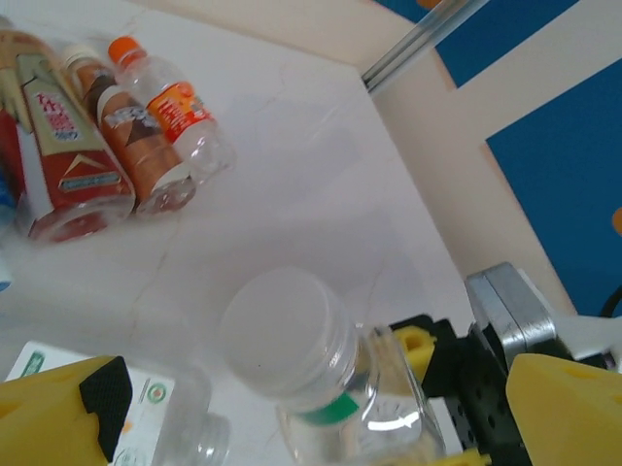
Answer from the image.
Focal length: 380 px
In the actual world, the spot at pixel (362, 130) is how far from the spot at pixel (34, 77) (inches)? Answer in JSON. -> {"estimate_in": 19.5}
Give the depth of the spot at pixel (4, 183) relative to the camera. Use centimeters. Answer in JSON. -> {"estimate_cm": 23.3}
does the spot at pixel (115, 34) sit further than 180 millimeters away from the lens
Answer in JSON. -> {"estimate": true}
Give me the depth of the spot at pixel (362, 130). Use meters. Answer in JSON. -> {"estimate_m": 0.661}
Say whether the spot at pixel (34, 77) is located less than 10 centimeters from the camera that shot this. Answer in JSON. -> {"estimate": false}
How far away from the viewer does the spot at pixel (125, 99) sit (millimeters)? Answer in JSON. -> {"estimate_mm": 309}
